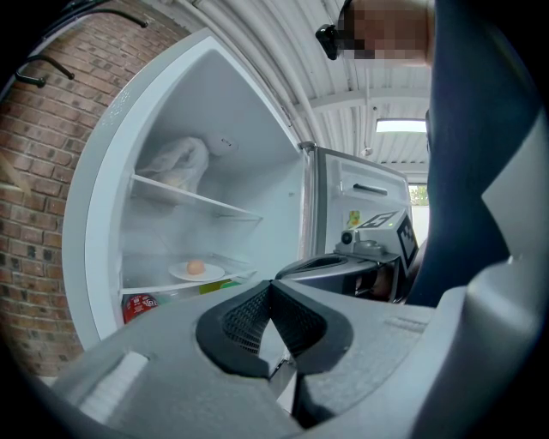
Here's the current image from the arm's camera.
Between the surface at 308,126 and the plate at 211,273, the one lying at greater depth is the surface at 308,126.
Between the surface at 331,147 and the surface at 267,269, the one lying at greater depth is the surface at 331,147.
Between the surface at 267,241 and the surface at 364,111, the one lying at greater depth is the surface at 364,111.
Measured from the camera, the surface at 188,154 is 12 inches away.
The range from the camera to the surface at 383,190 is 13 inches.
The 3D distance between the surface at 188,154 and the plate at 211,273 comes to 14 inches.
The distance of the surface at 364,111 from the surface at 308,126 is about 34 inches.
